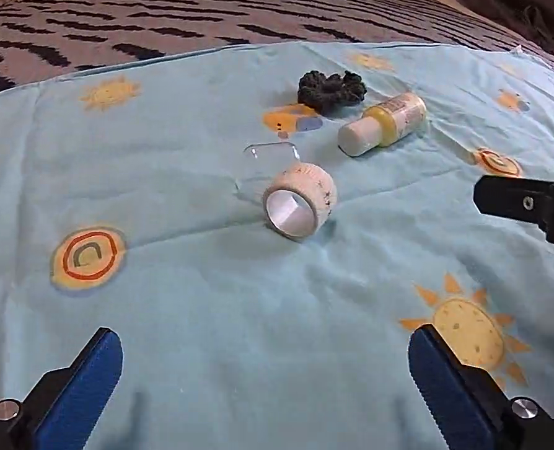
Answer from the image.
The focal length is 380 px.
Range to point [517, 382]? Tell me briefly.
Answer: Around 135 millimetres.
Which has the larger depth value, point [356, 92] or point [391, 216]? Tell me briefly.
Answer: That would be point [356, 92].
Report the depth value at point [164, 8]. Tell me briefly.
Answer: Point [164, 8] sits about 644 millimetres away.
